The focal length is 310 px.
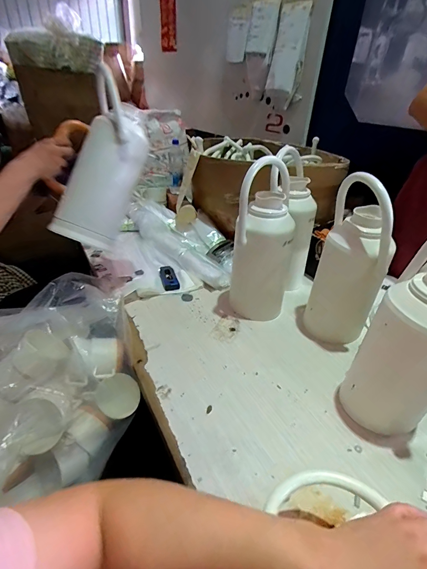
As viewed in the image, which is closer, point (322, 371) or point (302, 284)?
point (322, 371)

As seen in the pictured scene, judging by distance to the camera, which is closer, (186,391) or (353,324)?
(186,391)

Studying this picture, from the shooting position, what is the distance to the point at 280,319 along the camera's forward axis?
3.042 ft

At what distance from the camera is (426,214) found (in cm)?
102.9

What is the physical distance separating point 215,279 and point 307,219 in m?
0.35

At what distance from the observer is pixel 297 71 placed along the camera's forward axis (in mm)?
1836

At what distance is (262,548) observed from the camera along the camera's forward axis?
0.887ft

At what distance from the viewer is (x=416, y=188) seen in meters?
1.05

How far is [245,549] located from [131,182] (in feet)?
2.99

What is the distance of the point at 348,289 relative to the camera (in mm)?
755

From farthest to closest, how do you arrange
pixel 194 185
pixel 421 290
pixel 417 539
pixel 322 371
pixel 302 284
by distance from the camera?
pixel 194 185, pixel 302 284, pixel 322 371, pixel 421 290, pixel 417 539

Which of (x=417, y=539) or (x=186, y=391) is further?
(x=186, y=391)

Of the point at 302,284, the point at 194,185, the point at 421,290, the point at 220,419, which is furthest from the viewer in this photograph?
the point at 194,185

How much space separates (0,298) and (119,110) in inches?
28.47

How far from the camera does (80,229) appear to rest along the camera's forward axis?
839 millimetres

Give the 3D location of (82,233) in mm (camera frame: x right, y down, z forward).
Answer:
(-361, -139, 844)

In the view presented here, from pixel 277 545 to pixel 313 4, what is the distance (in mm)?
2223

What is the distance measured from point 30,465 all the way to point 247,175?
2.476 feet

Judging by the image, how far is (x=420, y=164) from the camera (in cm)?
104.6

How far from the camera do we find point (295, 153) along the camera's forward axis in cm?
90.5

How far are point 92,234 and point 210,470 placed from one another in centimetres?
65.0

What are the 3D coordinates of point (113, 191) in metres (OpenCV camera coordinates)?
(-0.295, -0.274, 0.908)

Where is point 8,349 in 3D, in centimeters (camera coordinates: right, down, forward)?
(-50.1, 16.0, 75.0)
